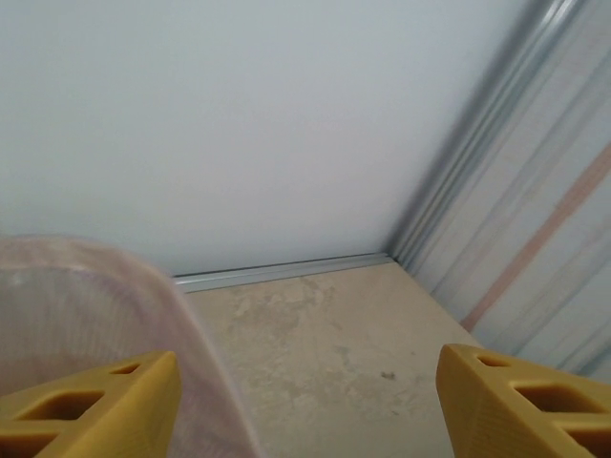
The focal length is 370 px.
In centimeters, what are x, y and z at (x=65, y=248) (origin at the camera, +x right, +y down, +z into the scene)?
(-15.1, 1.4, 23.6)

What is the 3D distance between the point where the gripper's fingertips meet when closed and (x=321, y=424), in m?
0.514

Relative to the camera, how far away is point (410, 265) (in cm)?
107.5

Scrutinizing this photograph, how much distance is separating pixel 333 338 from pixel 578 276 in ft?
1.747

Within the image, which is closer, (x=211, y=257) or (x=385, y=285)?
(x=211, y=257)

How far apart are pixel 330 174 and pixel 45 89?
0.530 metres

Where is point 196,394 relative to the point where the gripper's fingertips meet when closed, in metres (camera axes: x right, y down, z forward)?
(-0.062, 0.063, 0.119)

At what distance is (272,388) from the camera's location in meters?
0.560

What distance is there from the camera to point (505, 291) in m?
0.878

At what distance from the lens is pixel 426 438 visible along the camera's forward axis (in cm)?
58.7

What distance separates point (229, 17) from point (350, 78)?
26.0 cm

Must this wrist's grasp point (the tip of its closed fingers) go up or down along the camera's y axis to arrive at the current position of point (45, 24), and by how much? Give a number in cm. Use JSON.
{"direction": "up", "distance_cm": 26.2}

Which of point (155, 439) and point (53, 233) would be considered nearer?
point (155, 439)

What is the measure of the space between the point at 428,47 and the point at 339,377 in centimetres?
65.2

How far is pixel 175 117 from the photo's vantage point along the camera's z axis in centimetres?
55.8

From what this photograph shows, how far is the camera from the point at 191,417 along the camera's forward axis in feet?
0.717

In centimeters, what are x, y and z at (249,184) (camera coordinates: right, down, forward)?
(-9.9, -8.0, 71.3)

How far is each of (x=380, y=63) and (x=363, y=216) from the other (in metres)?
0.399

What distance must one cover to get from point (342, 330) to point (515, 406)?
68.5cm

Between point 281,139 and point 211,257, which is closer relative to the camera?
point 281,139

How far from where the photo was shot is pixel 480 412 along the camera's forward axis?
0.237 feet

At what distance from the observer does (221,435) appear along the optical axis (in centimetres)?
19.5

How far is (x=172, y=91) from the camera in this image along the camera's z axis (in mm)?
531

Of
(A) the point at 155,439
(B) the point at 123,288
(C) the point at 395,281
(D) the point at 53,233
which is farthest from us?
(C) the point at 395,281

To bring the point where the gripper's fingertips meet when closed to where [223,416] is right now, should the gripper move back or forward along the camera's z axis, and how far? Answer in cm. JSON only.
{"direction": "forward", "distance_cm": 9.9}

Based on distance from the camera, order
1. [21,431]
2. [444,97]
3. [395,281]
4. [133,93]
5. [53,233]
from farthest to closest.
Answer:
1. [395,281]
2. [444,97]
3. [53,233]
4. [133,93]
5. [21,431]

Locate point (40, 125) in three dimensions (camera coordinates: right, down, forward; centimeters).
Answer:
(-33.5, -13.0, 47.3)
